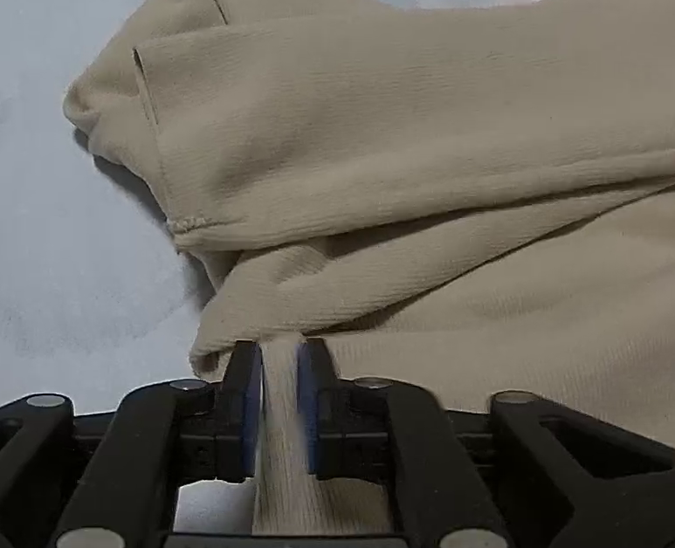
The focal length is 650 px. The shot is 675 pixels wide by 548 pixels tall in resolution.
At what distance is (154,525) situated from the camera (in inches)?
2.65

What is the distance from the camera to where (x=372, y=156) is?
0.214 meters

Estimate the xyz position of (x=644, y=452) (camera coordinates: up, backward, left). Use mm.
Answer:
(-26, -82, -43)

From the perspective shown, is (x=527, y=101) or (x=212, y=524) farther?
(x=527, y=101)

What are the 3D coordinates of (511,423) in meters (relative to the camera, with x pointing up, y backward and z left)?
(-0.022, -0.093, -0.026)

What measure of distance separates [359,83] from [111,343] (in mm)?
121

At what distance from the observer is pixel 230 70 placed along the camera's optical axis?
21.1 centimetres

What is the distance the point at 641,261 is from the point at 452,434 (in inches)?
6.49

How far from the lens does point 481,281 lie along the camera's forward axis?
21.3 cm

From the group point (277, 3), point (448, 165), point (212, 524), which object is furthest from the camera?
point (277, 3)

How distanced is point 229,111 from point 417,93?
0.066 meters

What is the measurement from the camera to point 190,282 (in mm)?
220

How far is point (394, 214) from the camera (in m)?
0.205

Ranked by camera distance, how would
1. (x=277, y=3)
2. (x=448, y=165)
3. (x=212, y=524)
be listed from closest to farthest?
1. (x=212, y=524)
2. (x=448, y=165)
3. (x=277, y=3)

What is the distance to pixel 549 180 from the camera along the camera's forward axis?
0.215m

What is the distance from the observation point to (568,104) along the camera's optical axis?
232 millimetres

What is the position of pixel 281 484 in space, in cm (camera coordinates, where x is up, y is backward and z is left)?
(-5.2, -15.4, 1.3)

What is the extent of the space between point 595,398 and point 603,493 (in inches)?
4.63

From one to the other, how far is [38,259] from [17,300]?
0.017 metres

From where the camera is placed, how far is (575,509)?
6.8 centimetres

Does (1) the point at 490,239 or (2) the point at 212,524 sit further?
(1) the point at 490,239

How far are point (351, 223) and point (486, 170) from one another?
0.165 ft

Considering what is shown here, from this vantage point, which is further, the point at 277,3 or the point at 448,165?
the point at 277,3
